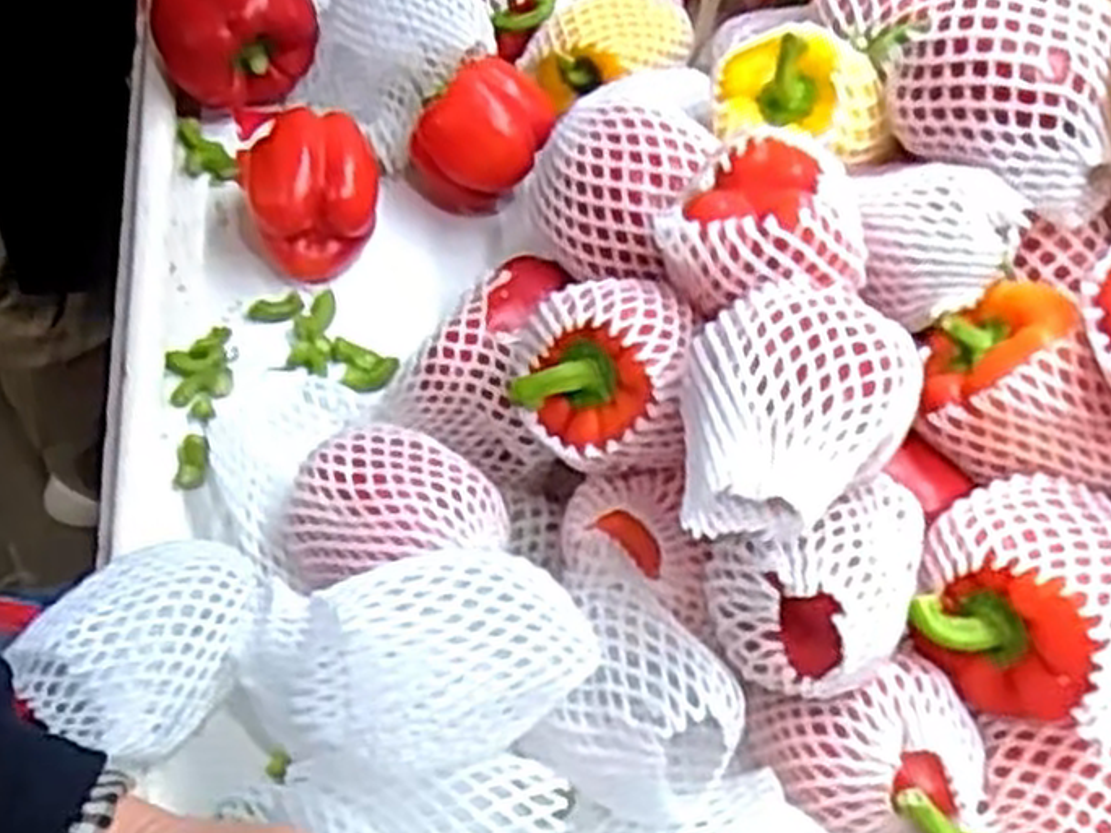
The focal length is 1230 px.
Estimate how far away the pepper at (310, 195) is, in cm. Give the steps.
Edge pixels: (310, 107), (310, 284)
Physical size ≈ 10.9 cm
Size in the image = 284 - 107 = 177 px
Depth = focal length × physical size / size in the image = 1230 × 10.9 / 177 = 75.7 cm
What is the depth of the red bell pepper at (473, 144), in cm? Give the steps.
Edge pixels: (526, 74), (431, 202)
Physical size ≈ 9.9 cm
Size in the image = √((526 - 431)² + (202 - 74)²) = 159 px
Depth = focal length × physical size / size in the image = 1230 × 9.9 / 159 = 76.6 cm
